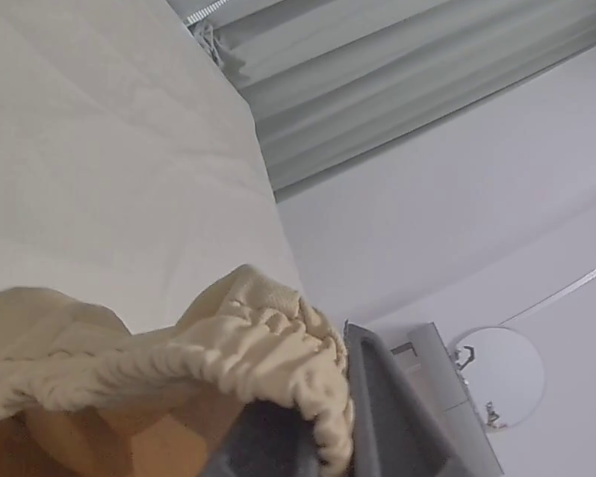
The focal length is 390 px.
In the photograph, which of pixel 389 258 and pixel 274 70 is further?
pixel 389 258

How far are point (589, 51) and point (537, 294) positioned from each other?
168.7 cm

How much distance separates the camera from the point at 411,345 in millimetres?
2419

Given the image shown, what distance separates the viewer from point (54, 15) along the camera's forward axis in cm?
47.9

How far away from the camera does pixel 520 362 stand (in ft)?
7.851

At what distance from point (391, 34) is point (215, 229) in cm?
119.3

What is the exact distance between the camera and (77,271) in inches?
16.49

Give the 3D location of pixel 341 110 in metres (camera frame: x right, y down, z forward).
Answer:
(0.209, -0.611, 1.786)

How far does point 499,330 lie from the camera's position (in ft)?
8.028

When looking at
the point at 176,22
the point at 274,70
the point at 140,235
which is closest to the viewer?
the point at 140,235

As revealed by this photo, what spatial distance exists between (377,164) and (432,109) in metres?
0.466

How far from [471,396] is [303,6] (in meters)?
2.529

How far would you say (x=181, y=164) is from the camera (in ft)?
2.604

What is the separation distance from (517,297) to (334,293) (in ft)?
4.110

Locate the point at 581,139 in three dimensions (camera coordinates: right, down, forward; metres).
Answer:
(1.717, -0.509, 1.938)

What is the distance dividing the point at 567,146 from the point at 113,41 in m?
2.391

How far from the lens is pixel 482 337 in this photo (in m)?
2.467

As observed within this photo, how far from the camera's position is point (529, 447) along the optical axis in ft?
7.491

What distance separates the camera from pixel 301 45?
53.92 inches

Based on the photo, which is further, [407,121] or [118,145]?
[407,121]

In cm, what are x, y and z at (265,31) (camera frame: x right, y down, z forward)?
(-12.9, -74.0, 126.9)

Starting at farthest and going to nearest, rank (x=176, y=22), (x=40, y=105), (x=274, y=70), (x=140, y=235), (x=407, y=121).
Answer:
(x=407, y=121) → (x=274, y=70) → (x=176, y=22) → (x=140, y=235) → (x=40, y=105)
